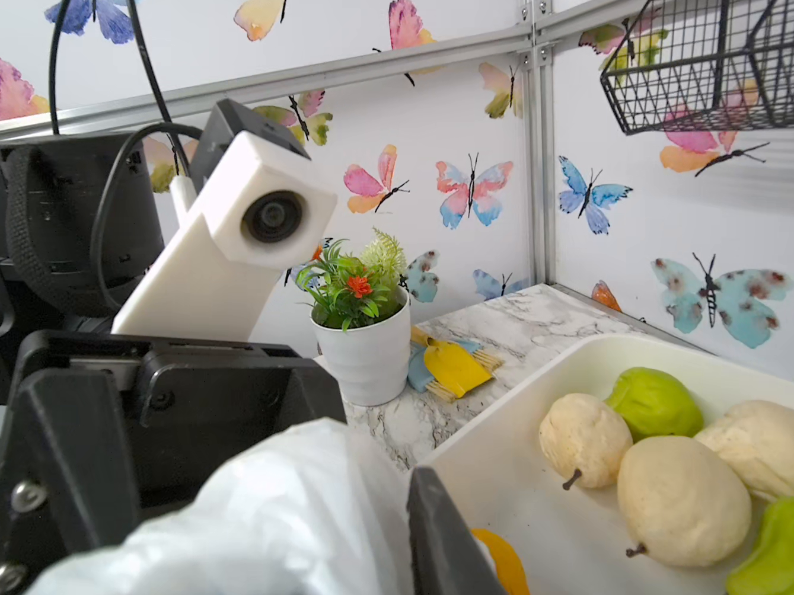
Cam-frame gripper up/down to face the white tray @ [564, 530]: down
jaw tips to the green pear @ [651, 399] forward along the approach axis (millimetres): 208
axial distance tip to the white tray @ [564, 530] (millimetres): 137
L/R of the white tray @ [564, 530] w.r.t. gripper: right
L/R of the green pear @ [651, 399] w.r.t. gripper: right
